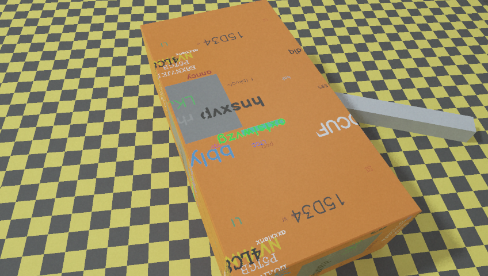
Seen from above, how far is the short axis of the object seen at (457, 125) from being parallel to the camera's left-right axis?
80°
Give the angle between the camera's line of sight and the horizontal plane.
54°
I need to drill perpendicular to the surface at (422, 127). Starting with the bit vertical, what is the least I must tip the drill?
90°
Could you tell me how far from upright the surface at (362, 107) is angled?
89°
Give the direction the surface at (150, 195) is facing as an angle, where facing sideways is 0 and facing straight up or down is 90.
90°
